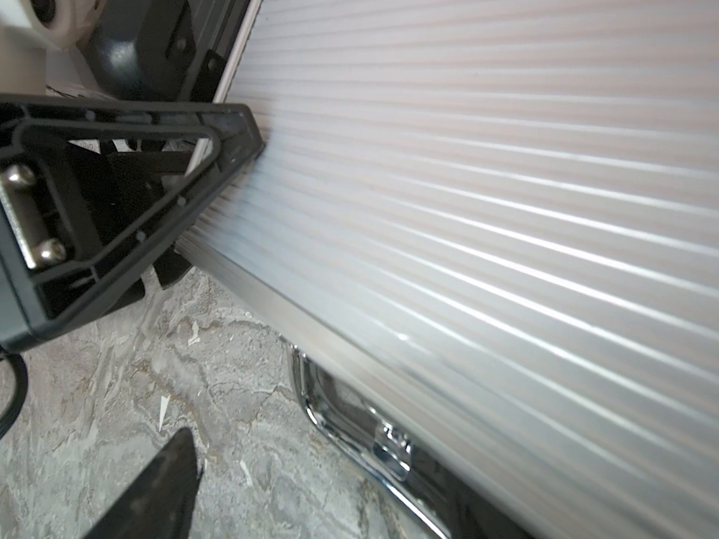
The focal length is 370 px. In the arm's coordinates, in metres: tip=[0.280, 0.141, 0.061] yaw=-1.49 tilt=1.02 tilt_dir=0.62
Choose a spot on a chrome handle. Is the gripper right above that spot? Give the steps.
Chrome handle: pixel (347, 430)
Spot straight below the gripper: (325, 450)
Offset right in the picture: about -0.029 m (as if seen from straight overhead; perspective puts the point's pixel right of the landing spot)
Offset up in the picture: about -0.001 m
Picture right, in the arm's axes = (cos(yaw), sin(yaw)) = (cos(-1.49), sin(-1.49)) = (0.081, -0.997)
Picture up, in the arm's axes = (-sin(yaw), cos(yaw)) = (0.997, 0.081)
Move = offset right * picture right + offset up * picture up = -0.029 * (0.081, -0.997) + (-0.001) * (0.997, 0.081) = (-0.003, 0.029) m
Goal = tip + move = (0.280, 0.141) + (-0.003, 0.029) = (0.277, 0.170) m
Length of the move = sqrt((-0.003)^2 + 0.029^2) = 0.029 m
Lined up (within 0.02 m)? 0.029 >= 0.02, so no
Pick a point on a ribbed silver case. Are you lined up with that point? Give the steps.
Ribbed silver case: pixel (556, 145)
Spot straight below the gripper: (325, 450)
Offset right in the picture: about 0.064 m
Offset up in the picture: about 0.055 m
Picture right, in the arm's axes = (cos(yaw), sin(yaw)) = (cos(-1.49), sin(-1.49)) = (0.081, -0.997)
Picture up, in the arm's axes = (-sin(yaw), cos(yaw)) = (0.997, 0.081)
Move = offset right * picture right + offset up * picture up = 0.064 * (0.081, -0.997) + 0.055 * (0.997, 0.081) = (0.060, -0.059) m
Goal = tip + move = (0.280, 0.141) + (0.060, -0.059) = (0.340, 0.082) m
Length of the move = sqrt(0.060^2 + (-0.059)^2) = 0.084 m
Lined up (within 0.02 m)? 0.084 >= 0.02, so no
